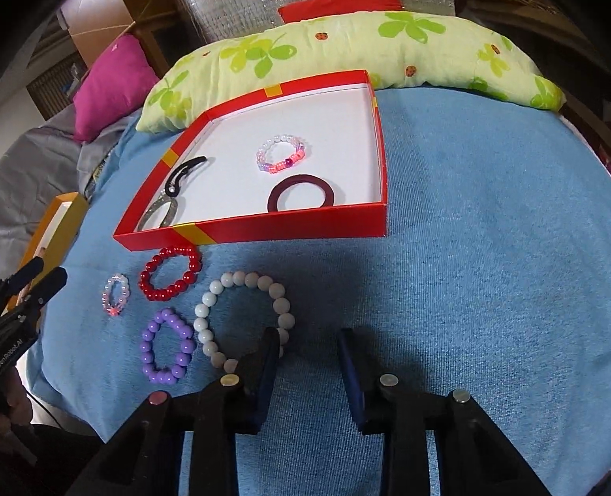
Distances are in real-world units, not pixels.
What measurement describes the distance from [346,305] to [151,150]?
53.5cm

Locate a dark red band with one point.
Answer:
(301, 193)

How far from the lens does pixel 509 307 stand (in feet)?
0.317

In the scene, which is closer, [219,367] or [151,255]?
[219,367]

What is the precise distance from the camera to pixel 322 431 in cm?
9.3

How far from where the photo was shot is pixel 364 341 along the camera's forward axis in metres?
0.112

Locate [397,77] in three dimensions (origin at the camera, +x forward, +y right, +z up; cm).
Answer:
(26.4, 12.8, 24.5)

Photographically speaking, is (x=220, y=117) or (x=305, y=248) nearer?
(x=305, y=248)

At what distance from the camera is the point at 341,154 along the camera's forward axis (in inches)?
7.74

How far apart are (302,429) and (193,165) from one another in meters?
0.286

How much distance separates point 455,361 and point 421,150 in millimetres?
171

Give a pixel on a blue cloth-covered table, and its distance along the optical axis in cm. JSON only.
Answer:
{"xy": [480, 231], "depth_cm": 12.9}

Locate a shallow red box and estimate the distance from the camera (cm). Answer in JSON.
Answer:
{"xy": [287, 231], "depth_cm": 15.4}

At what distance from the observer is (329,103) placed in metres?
0.265

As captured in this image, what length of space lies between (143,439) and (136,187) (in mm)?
399

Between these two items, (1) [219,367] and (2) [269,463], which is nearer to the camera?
(2) [269,463]

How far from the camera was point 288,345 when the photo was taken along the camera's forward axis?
0.122 m

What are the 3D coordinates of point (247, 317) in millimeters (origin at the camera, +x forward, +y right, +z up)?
(138, -35, -41)

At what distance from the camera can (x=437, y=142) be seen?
0.189m

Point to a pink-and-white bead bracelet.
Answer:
(281, 154)

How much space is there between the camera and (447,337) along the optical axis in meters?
0.100
